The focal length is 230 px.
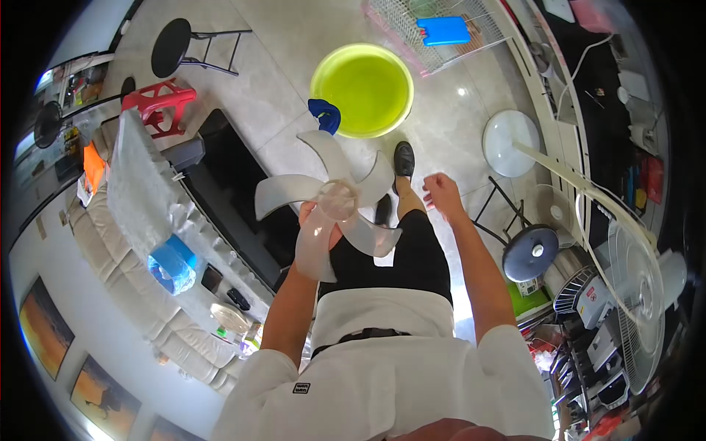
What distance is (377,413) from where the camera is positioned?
0.165 meters

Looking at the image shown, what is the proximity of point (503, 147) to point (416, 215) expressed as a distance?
61.8 centimetres

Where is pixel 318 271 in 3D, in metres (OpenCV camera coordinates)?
(-0.077, 0.085, 0.451)

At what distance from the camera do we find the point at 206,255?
0.687 m

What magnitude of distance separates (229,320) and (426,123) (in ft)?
4.206

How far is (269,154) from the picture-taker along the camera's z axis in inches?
44.68

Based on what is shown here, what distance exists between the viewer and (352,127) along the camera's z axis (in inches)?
30.15

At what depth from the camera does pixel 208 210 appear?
164.9 cm

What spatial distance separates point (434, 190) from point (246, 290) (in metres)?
0.718

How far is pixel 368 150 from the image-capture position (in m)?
1.085

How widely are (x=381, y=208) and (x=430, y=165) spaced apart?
0.344 metres

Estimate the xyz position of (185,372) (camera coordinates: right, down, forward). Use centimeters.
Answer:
(-174.8, 146.9, 146.7)

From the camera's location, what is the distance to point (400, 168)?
42.20 inches

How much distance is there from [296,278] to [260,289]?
416 mm

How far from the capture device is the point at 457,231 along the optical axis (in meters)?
0.456

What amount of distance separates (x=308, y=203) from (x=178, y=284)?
624 mm

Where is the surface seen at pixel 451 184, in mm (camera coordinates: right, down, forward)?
(222, -103, 487)

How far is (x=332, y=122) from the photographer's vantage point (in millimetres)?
745
